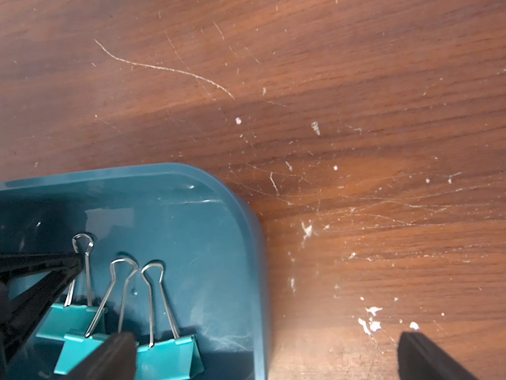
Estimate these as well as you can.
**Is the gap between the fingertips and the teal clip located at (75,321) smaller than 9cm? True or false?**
false

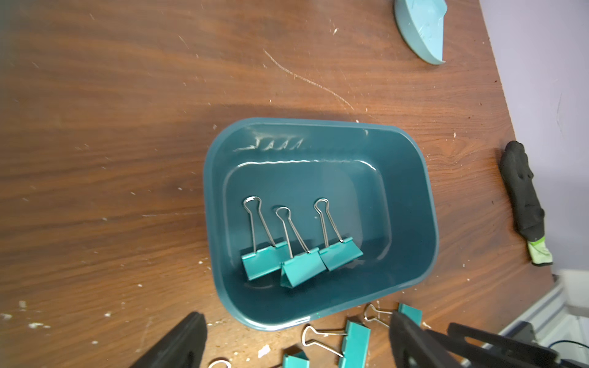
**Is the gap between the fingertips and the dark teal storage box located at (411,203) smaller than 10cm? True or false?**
false

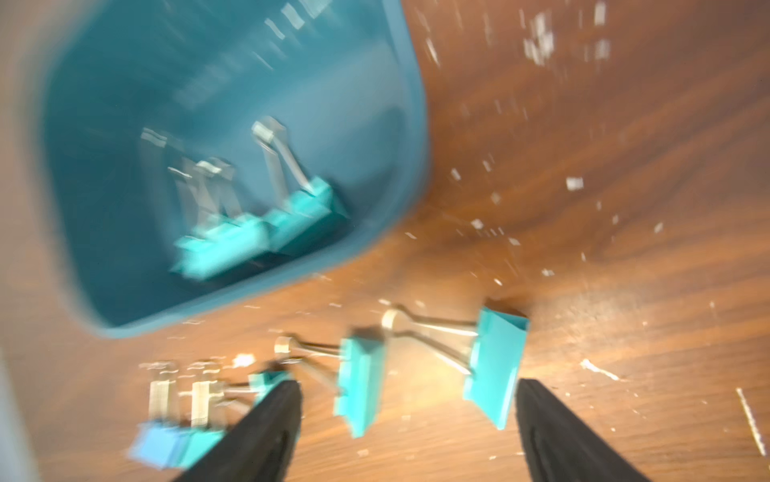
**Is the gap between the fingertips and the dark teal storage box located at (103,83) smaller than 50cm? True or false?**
true

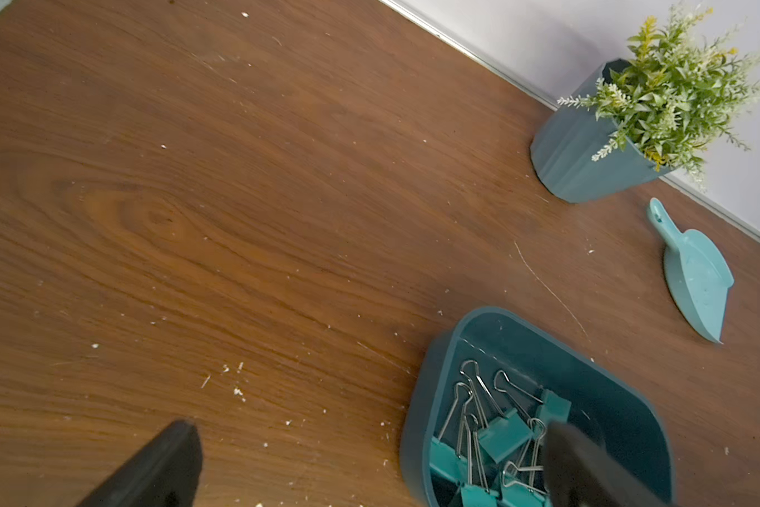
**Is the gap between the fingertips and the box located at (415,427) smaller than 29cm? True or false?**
true

